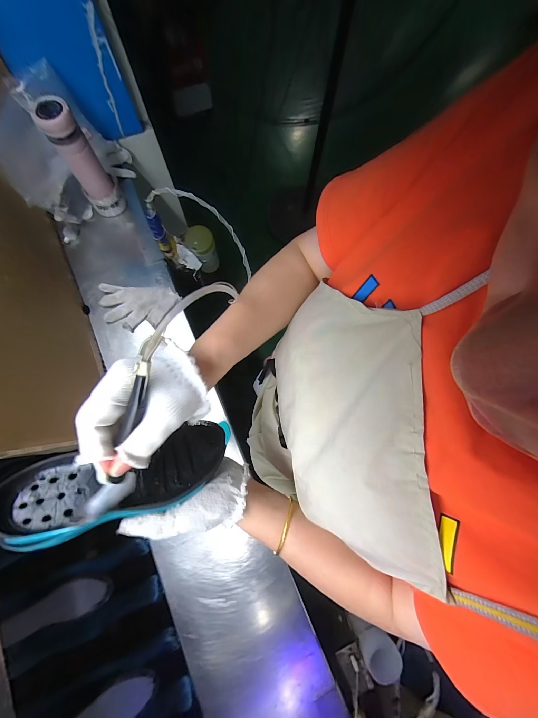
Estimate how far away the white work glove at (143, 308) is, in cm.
65.9
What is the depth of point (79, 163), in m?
0.601
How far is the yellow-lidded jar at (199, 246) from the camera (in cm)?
81.1
